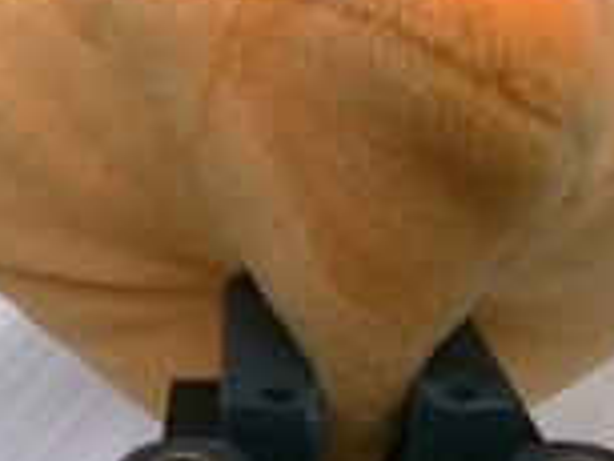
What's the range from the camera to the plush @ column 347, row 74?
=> 8.0 cm
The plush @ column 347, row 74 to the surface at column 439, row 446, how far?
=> 3.5 cm
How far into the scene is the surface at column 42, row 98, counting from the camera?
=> 9.3 cm
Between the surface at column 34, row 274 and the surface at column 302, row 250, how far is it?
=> 3.7 cm
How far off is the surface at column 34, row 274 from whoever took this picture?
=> 10.4 cm
